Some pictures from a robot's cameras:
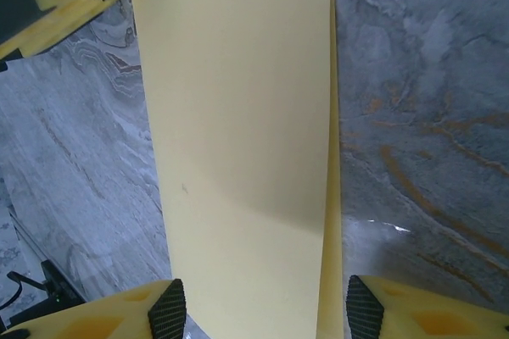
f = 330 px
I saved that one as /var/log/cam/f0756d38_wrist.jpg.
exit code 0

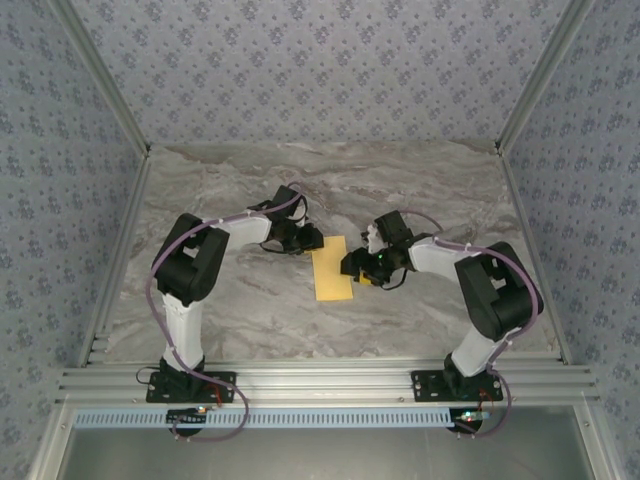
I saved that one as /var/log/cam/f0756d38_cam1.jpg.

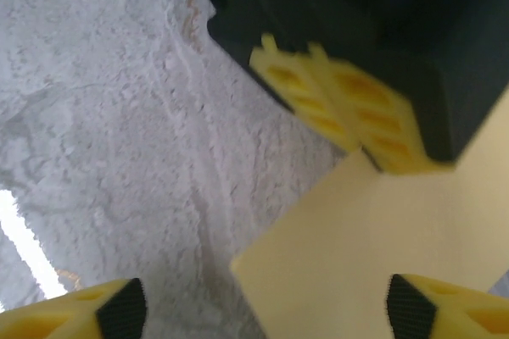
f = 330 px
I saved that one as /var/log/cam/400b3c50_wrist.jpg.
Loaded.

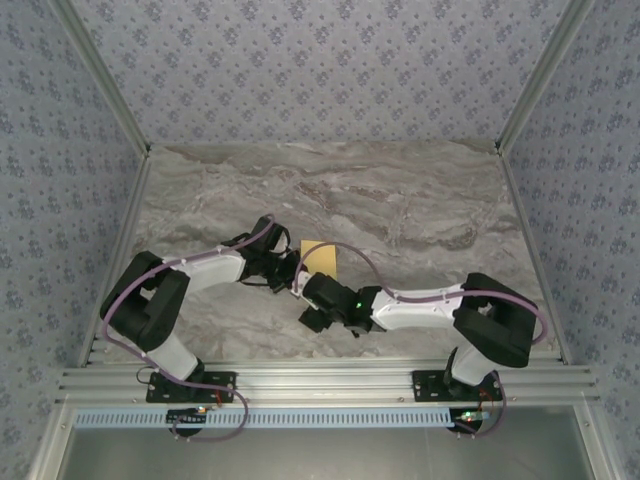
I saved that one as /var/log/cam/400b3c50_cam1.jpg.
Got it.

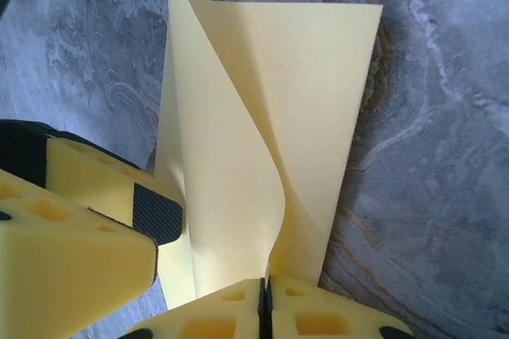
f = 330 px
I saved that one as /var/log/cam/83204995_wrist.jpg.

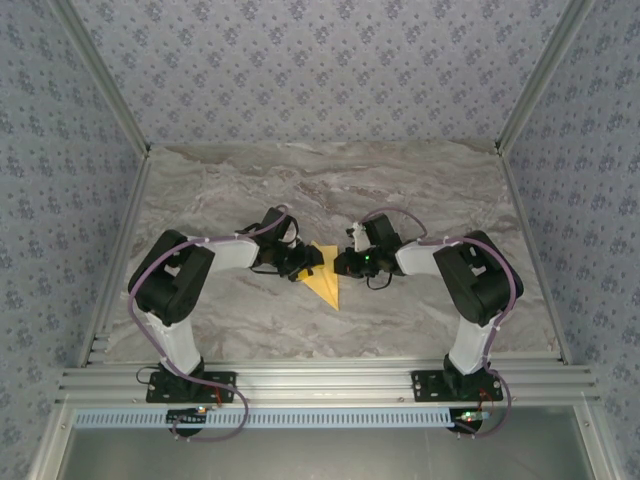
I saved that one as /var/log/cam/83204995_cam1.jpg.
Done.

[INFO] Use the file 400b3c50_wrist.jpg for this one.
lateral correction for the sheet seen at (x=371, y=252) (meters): 0.04 to the right
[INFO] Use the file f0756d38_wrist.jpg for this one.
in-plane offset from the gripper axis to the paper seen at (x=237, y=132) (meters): 0.01 to the left; 0.03 up
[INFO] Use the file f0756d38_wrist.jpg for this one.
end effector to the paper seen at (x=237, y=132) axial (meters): 0.04
